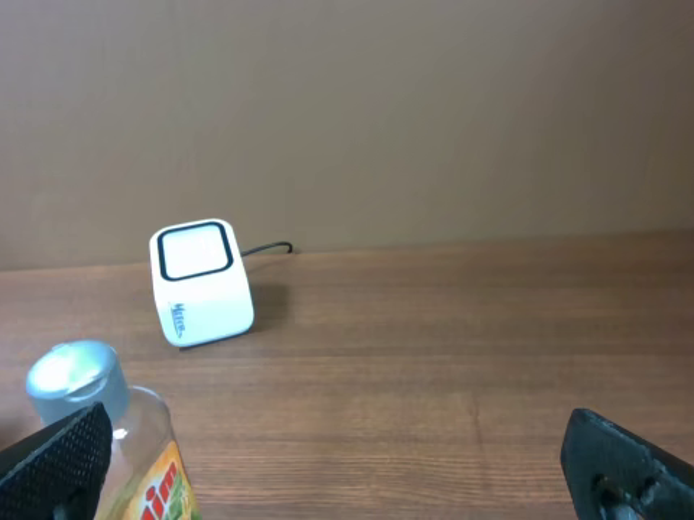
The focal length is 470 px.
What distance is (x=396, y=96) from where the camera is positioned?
1.763ft

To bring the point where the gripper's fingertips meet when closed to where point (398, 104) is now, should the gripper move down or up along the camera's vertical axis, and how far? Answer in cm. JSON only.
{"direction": "up", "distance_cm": 21.4}

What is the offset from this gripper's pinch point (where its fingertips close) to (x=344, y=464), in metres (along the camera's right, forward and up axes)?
(0.001, 0.224, -0.105)

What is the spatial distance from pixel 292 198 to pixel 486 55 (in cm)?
28.0

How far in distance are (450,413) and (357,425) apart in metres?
0.070

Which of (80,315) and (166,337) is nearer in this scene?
(166,337)

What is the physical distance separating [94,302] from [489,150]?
1.664 ft

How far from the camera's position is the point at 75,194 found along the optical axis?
619 mm

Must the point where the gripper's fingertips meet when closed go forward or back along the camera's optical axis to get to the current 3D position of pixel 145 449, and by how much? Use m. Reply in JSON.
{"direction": "forward", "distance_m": 0.090}

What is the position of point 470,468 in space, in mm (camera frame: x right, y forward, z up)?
(81, 308, -137)

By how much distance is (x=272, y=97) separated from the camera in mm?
547

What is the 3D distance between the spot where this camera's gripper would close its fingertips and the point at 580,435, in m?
0.047

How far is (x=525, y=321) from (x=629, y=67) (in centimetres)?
30.6

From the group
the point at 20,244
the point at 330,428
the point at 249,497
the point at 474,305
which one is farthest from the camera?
the point at 20,244

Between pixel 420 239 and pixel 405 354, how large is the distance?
0.758ft

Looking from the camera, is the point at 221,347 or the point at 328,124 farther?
the point at 328,124

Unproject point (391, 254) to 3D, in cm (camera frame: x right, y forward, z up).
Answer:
(5.7, 60.8, 0.7)

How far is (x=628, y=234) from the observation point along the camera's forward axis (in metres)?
0.600

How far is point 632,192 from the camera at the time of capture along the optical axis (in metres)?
0.574

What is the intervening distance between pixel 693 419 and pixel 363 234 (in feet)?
1.286

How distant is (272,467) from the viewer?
0.321 meters

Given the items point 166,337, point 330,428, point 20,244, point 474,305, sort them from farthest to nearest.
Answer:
point 20,244
point 474,305
point 166,337
point 330,428

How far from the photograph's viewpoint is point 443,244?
62.0 cm

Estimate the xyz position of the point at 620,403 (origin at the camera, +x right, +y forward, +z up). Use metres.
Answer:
(0.202, 0.347, -0.106)

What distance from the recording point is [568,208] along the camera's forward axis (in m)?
0.587

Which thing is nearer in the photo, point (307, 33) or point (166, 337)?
point (166, 337)

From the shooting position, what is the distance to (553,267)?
54.0 cm
